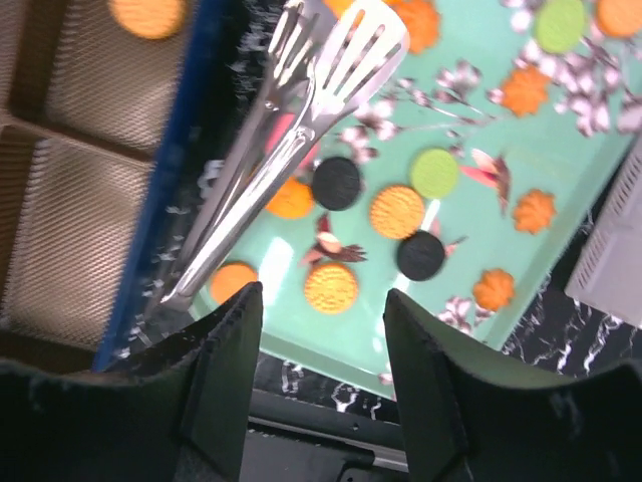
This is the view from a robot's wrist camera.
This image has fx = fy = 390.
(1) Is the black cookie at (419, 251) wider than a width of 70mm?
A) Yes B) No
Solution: B
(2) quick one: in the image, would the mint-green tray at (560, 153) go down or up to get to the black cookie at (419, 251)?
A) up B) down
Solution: B
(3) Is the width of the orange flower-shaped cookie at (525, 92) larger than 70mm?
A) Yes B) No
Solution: B
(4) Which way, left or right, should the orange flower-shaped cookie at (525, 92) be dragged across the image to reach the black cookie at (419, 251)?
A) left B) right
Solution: A
